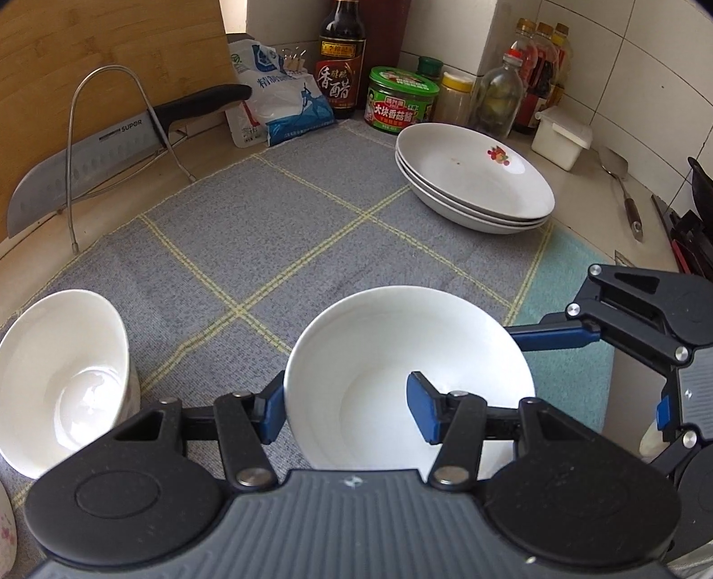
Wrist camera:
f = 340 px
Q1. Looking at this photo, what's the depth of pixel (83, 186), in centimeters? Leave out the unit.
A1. 22.0

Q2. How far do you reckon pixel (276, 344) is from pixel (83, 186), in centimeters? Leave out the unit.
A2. 23.8

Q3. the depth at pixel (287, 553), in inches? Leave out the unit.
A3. 1.5

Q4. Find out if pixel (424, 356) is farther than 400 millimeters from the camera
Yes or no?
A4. No

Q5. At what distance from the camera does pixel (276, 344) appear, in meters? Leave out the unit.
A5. 0.209

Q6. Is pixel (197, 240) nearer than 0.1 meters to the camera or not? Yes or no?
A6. No

